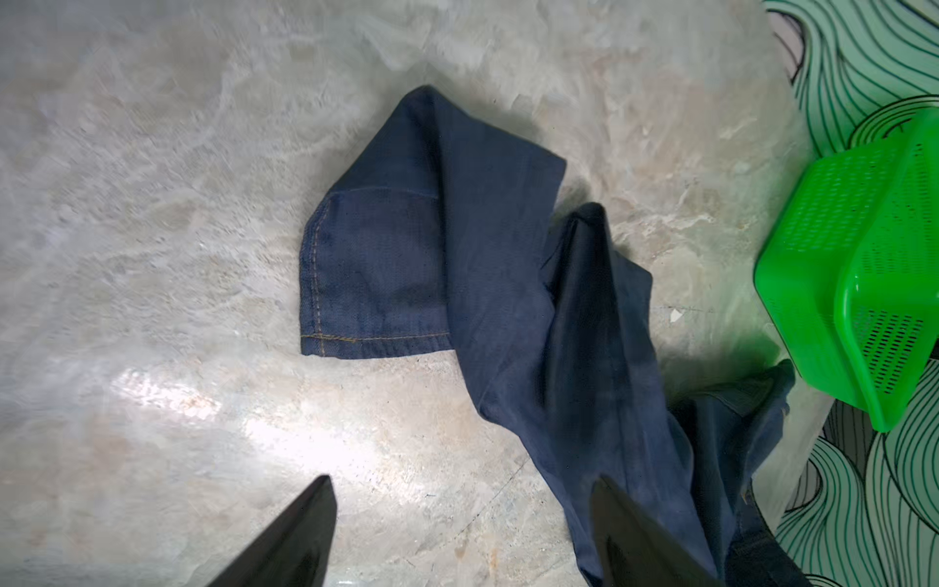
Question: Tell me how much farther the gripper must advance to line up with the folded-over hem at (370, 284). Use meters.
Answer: The axial distance from the jaws to the folded-over hem at (370, 284) is 0.142 meters.

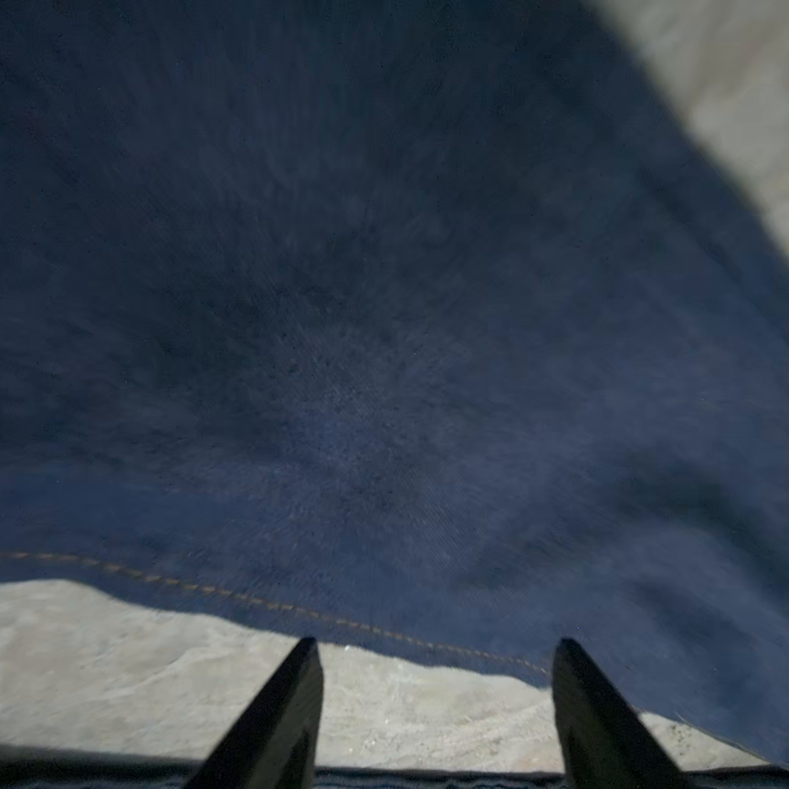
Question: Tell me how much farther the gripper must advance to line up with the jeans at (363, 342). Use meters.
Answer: The axial distance from the jaws to the jeans at (363, 342) is 0.031 meters.

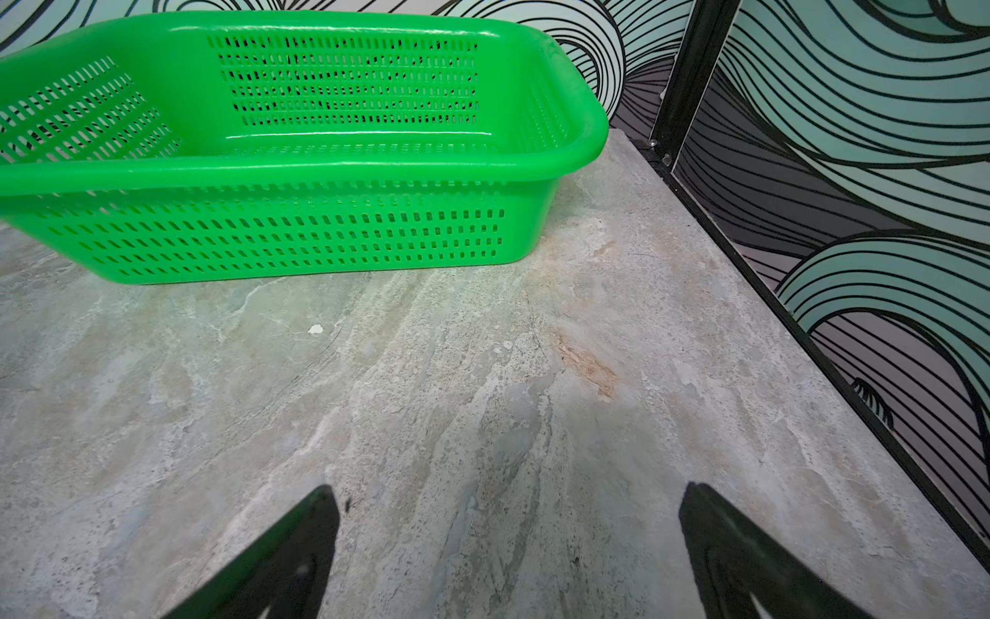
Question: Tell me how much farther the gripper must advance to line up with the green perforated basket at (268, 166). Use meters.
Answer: The axial distance from the jaws to the green perforated basket at (268, 166) is 0.104 meters.

